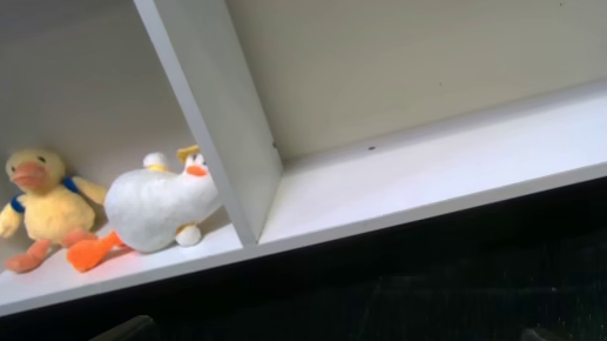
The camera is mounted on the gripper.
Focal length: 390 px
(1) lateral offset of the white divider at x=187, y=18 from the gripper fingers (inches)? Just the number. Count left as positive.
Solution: +4.9
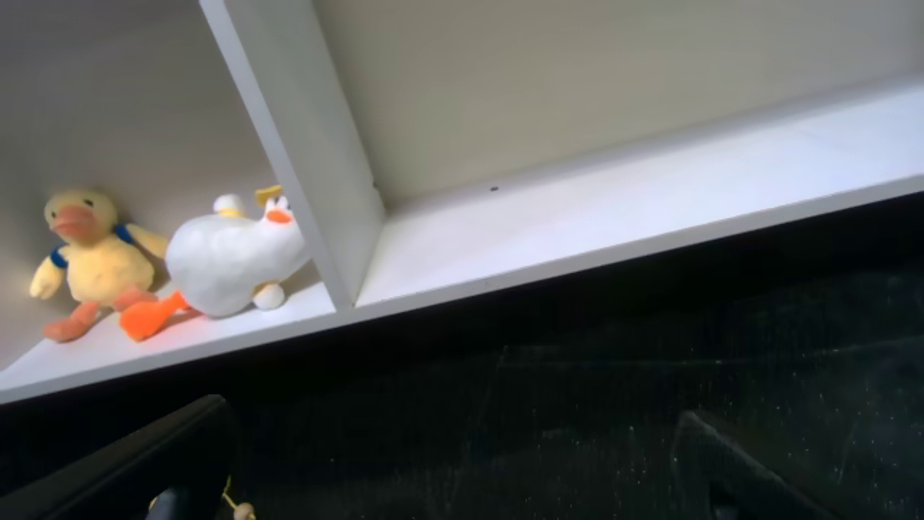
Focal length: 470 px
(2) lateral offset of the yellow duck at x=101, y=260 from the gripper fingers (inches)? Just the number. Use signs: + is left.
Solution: +12.6
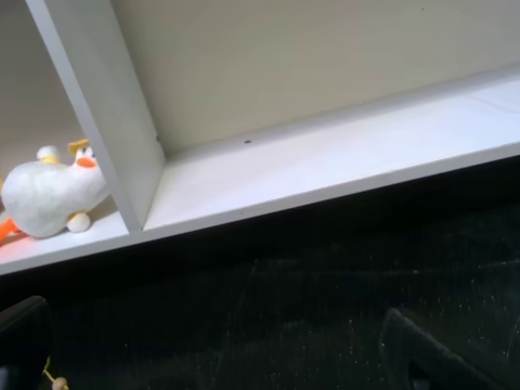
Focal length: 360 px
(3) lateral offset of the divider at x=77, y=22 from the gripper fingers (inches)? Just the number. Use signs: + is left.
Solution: +4.9
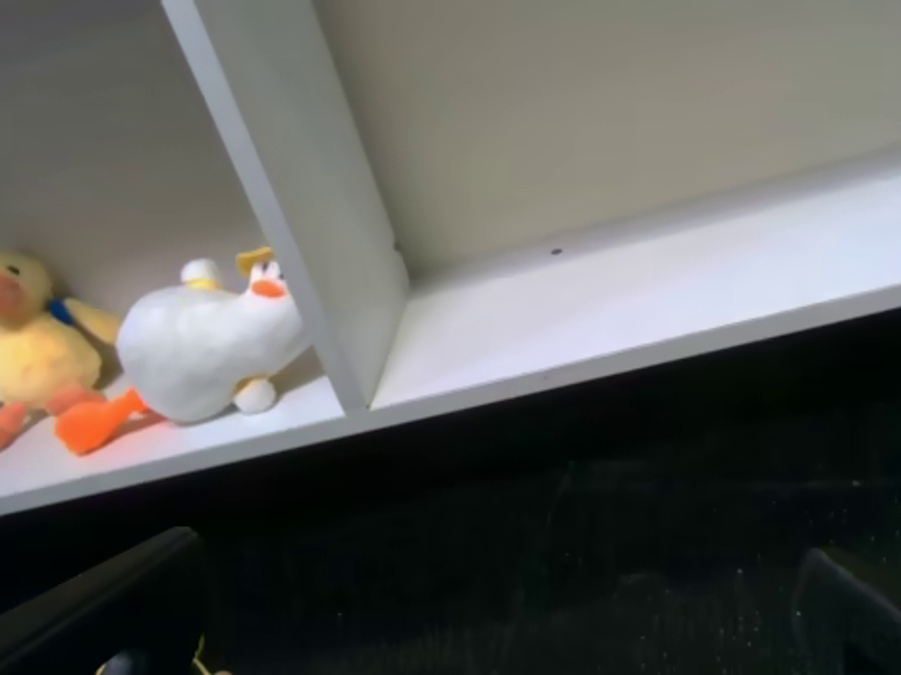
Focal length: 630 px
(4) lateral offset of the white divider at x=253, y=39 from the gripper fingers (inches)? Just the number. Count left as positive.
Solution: +4.9
